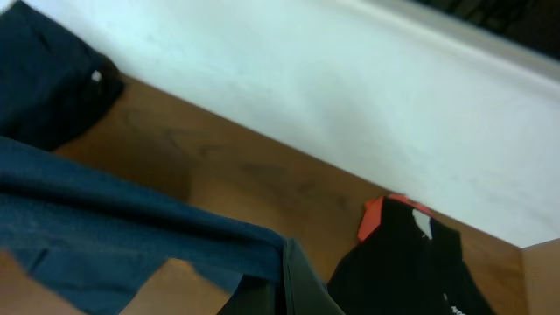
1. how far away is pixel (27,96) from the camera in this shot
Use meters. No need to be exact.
0.55
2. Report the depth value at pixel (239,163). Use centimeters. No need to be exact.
65
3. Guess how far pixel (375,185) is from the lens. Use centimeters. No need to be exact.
70
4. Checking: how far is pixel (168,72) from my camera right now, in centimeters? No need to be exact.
65
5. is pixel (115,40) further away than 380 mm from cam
Yep.
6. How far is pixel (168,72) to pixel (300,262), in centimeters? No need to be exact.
67
